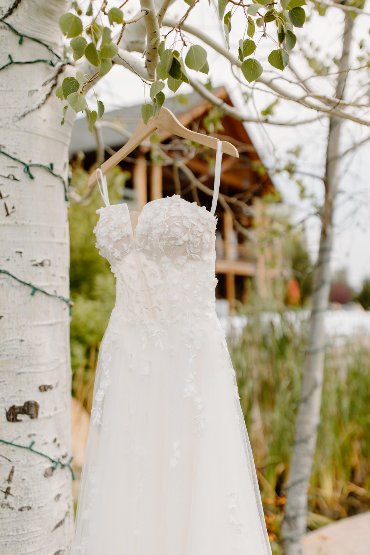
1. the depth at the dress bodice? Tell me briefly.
Approximately 1.59 meters.
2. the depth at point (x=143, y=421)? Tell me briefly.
Approximately 1.55 meters.
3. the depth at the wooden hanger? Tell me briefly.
Approximately 1.59 meters.
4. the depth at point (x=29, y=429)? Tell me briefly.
Approximately 1.57 meters.
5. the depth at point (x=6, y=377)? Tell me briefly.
Approximately 1.56 meters.
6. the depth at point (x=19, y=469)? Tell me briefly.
Approximately 1.55 meters.
